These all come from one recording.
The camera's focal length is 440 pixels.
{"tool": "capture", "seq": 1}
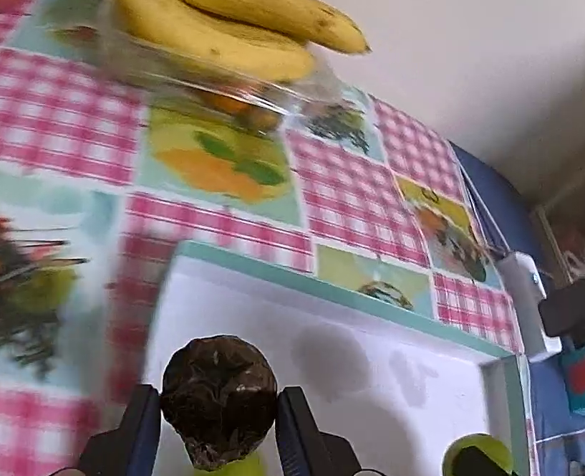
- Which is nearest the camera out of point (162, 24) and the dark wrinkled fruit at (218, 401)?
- The dark wrinkled fruit at (218, 401).
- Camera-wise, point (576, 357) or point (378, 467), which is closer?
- Point (378, 467).
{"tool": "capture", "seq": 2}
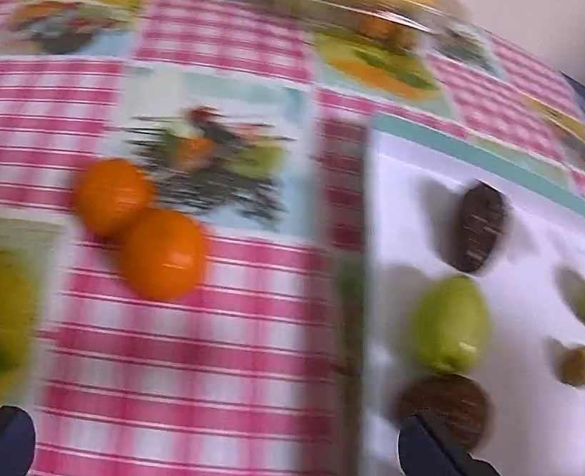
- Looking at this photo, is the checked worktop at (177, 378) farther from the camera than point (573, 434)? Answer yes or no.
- No.
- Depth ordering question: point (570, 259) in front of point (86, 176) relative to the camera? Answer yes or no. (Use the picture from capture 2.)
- No.
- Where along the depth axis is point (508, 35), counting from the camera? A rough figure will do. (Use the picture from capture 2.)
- 0.49 m.
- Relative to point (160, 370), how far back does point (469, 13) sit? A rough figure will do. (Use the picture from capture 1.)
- 0.23 m.
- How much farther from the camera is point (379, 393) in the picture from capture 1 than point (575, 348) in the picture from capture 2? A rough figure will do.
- 0.05 m.
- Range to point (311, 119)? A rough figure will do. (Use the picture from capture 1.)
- 0.40 m.
